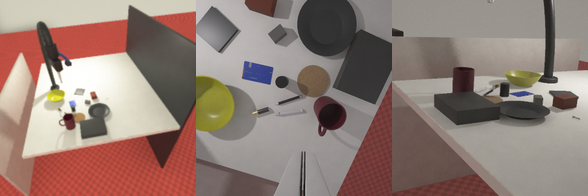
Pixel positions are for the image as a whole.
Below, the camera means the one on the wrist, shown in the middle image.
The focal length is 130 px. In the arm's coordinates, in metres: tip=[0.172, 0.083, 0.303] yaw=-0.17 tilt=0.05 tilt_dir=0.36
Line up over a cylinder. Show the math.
Cylinder: at (282, 82)
Where the gripper would land: (300, 96)
Gap right in the image: about -0.051 m
Gap up in the image: about 0.046 m
Image right, in the arm's axes = (cos(yaw), sin(yaw)) = (cos(-0.17), sin(-0.17)) = (0.986, -0.169)
Image up, in the arm's axes = (-sin(yaw), cos(yaw)) = (0.169, 0.986)
Move = gap right * image right + gap up * image up = -0.051 * (0.986, -0.169) + 0.046 * (0.169, 0.986) = (-0.043, 0.054) m
Target = tip + move = (0.172, 0.083) + (-0.043, 0.054) = (0.129, 0.137) m
Length of the move = sqrt((-0.043)^2 + 0.054^2) = 0.069 m
Lined up already (within 0.02 m)? 0.069 >= 0.02, so no
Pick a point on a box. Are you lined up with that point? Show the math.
Box: at (366, 66)
Where the gripper would land: (300, 96)
Gap right in the image: about 0.185 m
Gap up in the image: about 0.094 m
Image right, in the arm's axes = (cos(yaw), sin(yaw)) = (cos(-0.17), sin(-0.17)) = (0.986, -0.169)
Image up, in the arm's axes = (-sin(yaw), cos(yaw)) = (0.169, 0.986)
Move = gap right * image right + gap up * image up = 0.185 * (0.986, -0.169) + 0.094 * (0.169, 0.986) = (0.198, 0.061) m
Target = tip + move = (0.172, 0.083) + (0.198, 0.061) = (0.370, 0.144) m
Length of the move = sqrt(0.198^2 + 0.061^2) = 0.207 m
Lined up (within 0.02 m)? 0.207 >= 0.02, so no
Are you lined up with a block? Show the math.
Block: at (277, 33)
Where the gripper would land: (300, 96)
Gap right in the image: about -0.066 m
Gap up in the image: about 0.175 m
Image right, in the arm's axes = (cos(yaw), sin(yaw)) = (cos(-0.17), sin(-0.17)) = (0.986, -0.169)
Image up, in the arm's axes = (-sin(yaw), cos(yaw)) = (0.169, 0.986)
Move = gap right * image right + gap up * image up = -0.066 * (0.986, -0.169) + 0.175 * (0.169, 0.986) = (-0.036, 0.184) m
Target = tip + move = (0.172, 0.083) + (-0.036, 0.184) = (0.136, 0.267) m
Length of the move = sqrt((-0.036)^2 + 0.184^2) = 0.187 m
Lined up (within 0.02 m)? 0.187 >= 0.02, so no
